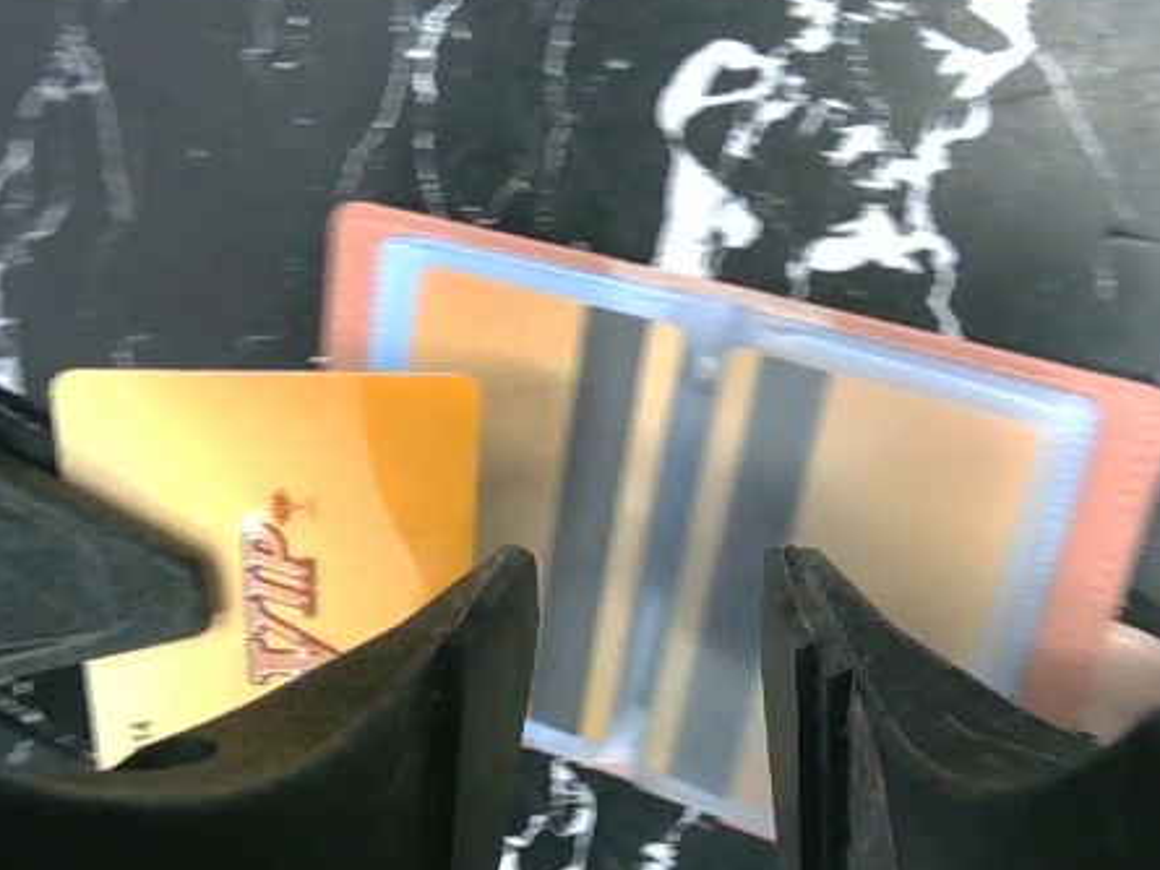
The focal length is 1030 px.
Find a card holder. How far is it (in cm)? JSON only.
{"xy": [1114, 462], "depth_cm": 16.7}
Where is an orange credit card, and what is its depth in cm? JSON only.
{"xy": [259, 558], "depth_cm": 14.4}
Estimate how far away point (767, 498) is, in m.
0.181
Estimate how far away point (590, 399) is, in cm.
18.8
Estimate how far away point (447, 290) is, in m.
0.193
